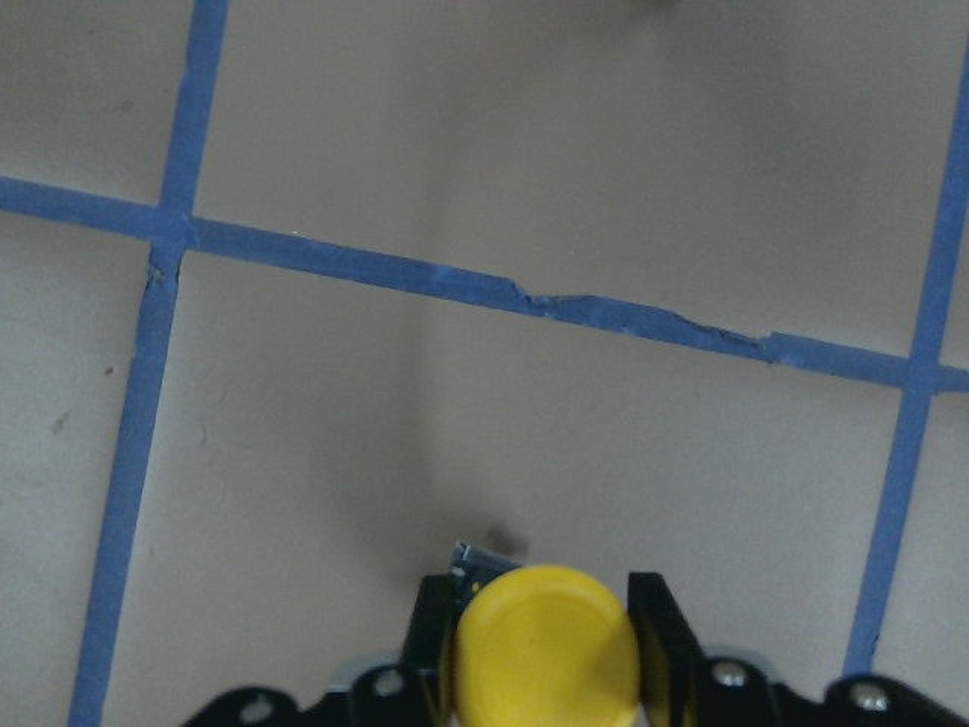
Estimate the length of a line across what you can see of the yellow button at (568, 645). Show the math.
Real size ≈ 3.7 cm
Opposite edges: (456, 645), (636, 645)
Apparent size = 636 - 456 = 180 px
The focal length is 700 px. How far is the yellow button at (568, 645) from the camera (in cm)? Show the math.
Distance from the camera = focal length * real size / apparent size = 700 * 3.7 / 180 = 14.4 cm
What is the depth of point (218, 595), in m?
0.214
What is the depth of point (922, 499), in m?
0.224
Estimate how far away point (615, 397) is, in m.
0.217
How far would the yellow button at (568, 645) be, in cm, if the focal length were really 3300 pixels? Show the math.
Distance from the camera = focal length * real size / apparent size = 3300 * 3.7 / 180 = 67.8 cm
